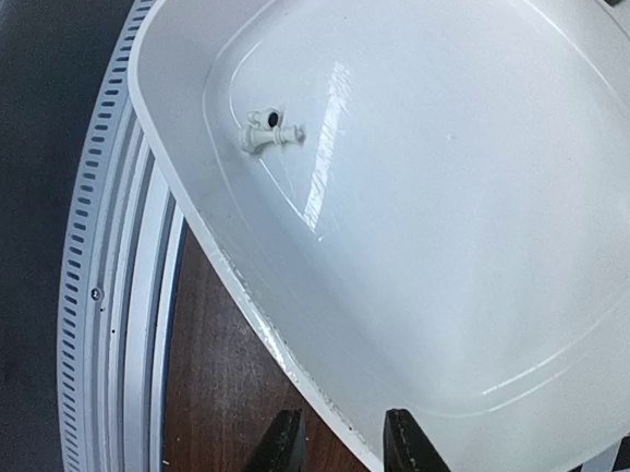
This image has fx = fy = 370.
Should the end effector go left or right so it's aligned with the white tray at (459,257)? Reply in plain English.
Relative to the end effector, the white tray at (459,257) falls on the right.
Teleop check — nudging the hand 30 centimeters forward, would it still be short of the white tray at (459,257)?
No.
